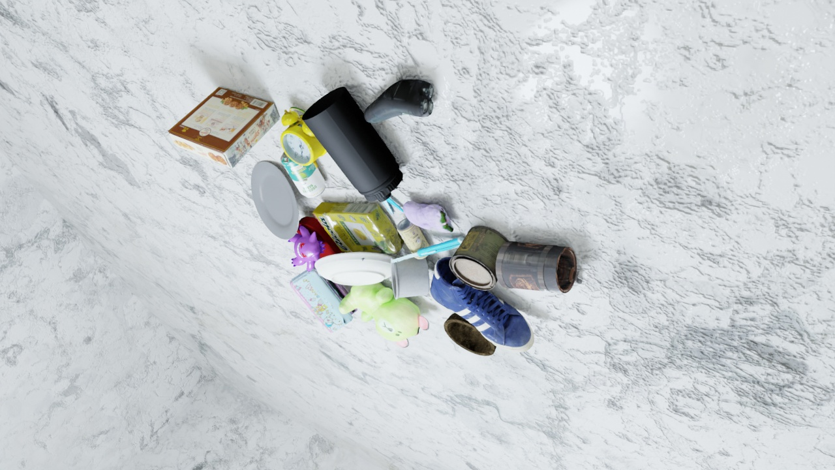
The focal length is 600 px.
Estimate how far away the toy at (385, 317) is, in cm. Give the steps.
Opposite edges: (351, 287), (425, 330)
True size ≈ 20.2 cm
Size in pixels = sqrt((425 - 351)^2 + (330 - 287)^2) = 86 px
Depth = focal length * true size / size in pixels = 600 * 20.2 / 86 = 140.9 cm
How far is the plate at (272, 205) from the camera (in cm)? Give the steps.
Opposite edges: (261, 161), (288, 238)
True size ≈ 18.1 cm
Size in pixels = sqrt((288 - 261)^2 + (238 - 161)^2) = 82 px
Depth = focal length * true size / size in pixels = 600 * 18.1 / 82 = 132.4 cm
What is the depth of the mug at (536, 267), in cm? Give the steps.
Opposite edges: (495, 263), (577, 270)
True size ≈ 13.6 cm
Size in pixels = sqrt((577 - 495)^2 + (270 - 263)^2) = 82 px
Depth = focal length * true size / size in pixels = 600 * 13.6 / 82 = 99.5 cm
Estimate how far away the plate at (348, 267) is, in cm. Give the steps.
Opposite edges: (315, 269), (392, 269)
True size ≈ 16.3 cm
Size in pixels = 392 - 315 = 77 px
Depth = focal length * true size / size in pixels = 600 * 16.3 / 77 = 127.0 cm
